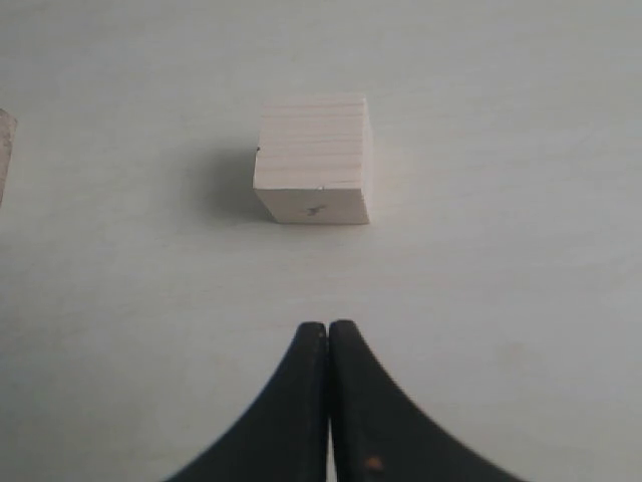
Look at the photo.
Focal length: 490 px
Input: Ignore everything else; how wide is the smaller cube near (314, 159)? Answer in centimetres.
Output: 5.2 cm
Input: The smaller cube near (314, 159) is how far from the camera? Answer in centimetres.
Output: 22.5 cm
